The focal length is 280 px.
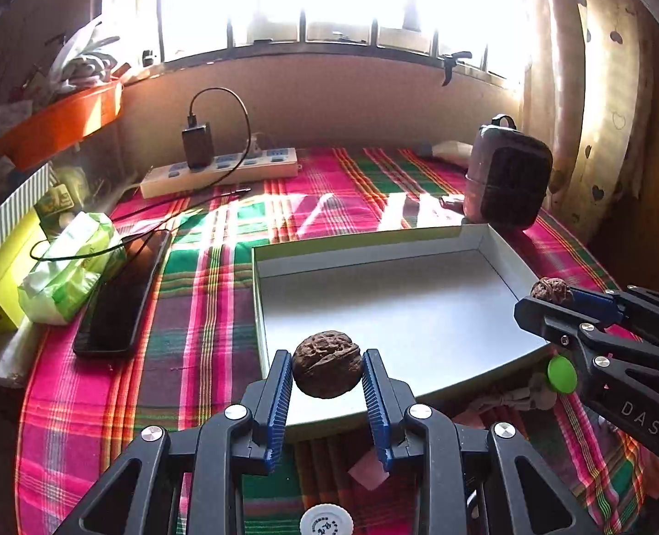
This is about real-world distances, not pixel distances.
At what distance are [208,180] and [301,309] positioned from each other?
0.280 m

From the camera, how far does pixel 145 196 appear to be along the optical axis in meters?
0.373

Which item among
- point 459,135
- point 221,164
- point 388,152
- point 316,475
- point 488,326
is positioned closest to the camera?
point 316,475

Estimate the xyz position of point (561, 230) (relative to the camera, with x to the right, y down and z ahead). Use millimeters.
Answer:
(394, -72, 360)

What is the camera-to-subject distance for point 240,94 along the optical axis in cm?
45.1

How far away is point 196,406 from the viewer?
6.13 inches

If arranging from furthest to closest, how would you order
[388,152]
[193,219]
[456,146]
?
[388,152] → [456,146] → [193,219]

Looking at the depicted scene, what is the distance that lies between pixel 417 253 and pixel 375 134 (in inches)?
15.23

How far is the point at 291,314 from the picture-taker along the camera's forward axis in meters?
0.215

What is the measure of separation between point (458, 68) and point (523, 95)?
157mm

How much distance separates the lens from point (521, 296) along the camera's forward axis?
228 millimetres

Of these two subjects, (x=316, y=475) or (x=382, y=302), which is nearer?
(x=316, y=475)

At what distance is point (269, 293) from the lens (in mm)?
230

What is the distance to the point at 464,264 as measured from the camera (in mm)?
267

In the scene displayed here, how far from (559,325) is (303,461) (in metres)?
0.157

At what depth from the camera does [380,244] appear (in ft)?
0.824

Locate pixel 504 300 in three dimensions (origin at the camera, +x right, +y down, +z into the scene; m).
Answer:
(0.167, 0.029, 0.232)

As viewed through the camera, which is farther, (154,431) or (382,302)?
(382,302)

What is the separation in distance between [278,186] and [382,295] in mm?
236

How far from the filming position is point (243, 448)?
0.204 feet

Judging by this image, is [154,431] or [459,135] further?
[459,135]

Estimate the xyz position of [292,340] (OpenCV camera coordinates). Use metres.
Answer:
(-0.026, 0.052, 0.197)

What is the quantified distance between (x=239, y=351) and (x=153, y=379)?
7.1 cm
